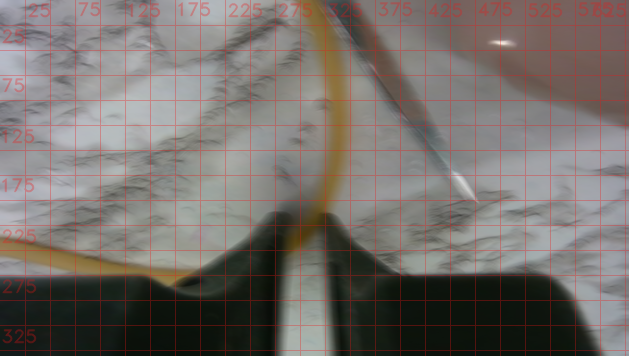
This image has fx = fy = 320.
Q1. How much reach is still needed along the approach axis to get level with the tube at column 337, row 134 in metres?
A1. 0.022 m in the pointing direction.

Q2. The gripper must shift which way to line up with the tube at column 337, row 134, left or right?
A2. Easy: right.

